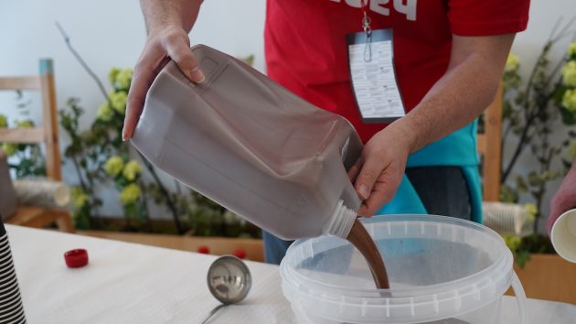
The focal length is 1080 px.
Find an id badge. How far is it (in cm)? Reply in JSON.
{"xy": [374, 76], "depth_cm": 162.9}
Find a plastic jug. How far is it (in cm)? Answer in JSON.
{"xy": [252, 147], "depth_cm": 118.6}
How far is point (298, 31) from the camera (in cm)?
166.1
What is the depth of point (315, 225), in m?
1.197
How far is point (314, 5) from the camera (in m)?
1.613
